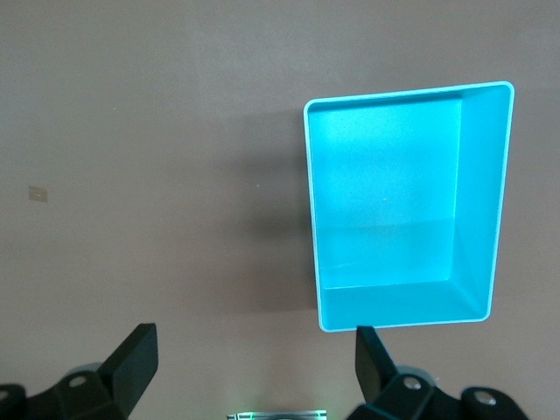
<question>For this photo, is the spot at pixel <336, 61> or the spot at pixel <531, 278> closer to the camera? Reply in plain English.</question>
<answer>It's the spot at pixel <336, 61>.</answer>
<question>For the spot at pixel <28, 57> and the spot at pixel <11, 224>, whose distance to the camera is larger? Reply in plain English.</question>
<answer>It would be the spot at pixel <11, 224>.</answer>
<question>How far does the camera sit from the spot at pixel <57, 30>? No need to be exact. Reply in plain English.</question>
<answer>I'd estimate 47 centimeters.</answer>
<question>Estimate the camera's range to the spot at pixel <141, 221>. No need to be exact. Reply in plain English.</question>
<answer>Roughly 55 centimeters from the viewpoint.</answer>
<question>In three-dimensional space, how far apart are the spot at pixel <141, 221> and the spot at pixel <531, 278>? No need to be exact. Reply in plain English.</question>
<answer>It's about 65 centimeters.</answer>
